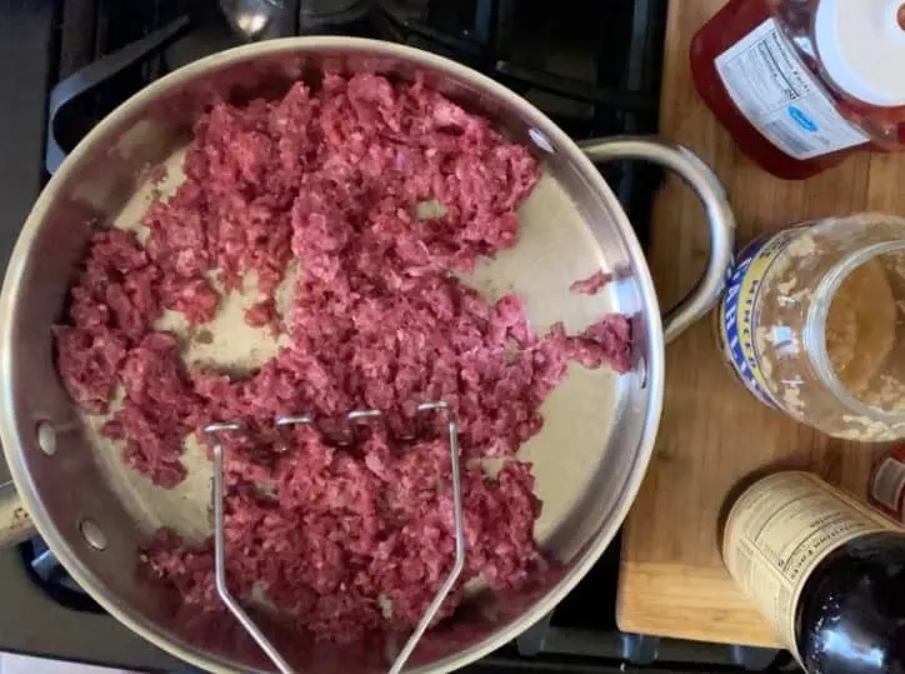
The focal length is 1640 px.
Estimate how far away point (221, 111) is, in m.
0.775
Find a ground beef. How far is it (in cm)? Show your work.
Location: (341, 350)
Opposite edges: (301, 85), (366, 630)
Span in the image = sqrt((366 - 301)**2 + (630 - 85)**2) = 549 px
Physical span ~ 26.3 cm
Depth = focal length * physical span / span in the image = 1640 * 26.3 / 549 = 78.6 cm
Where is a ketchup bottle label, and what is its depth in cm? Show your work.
Location: (784, 95)
Opposite edges: (735, 44), (835, 150)
Span in the image = sqrt((835 - 735)**2 + (150 - 44)**2) = 146 px
Physical span ~ 6.3 cm
Depth = focal length * physical span / span in the image = 1640 * 6.3 / 146 = 70.8 cm
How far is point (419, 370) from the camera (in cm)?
79.0
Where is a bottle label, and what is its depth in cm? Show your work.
Location: (790, 539)
Opposite edges: (750, 597), (830, 487)
Span in the image = sqrt((830 - 750)**2 + (597 - 487)**2) = 136 px
Physical span ~ 6.0 cm
Depth = focal length * physical span / span in the image = 1640 * 6.0 / 136 = 72.4 cm
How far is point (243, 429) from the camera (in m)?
0.791
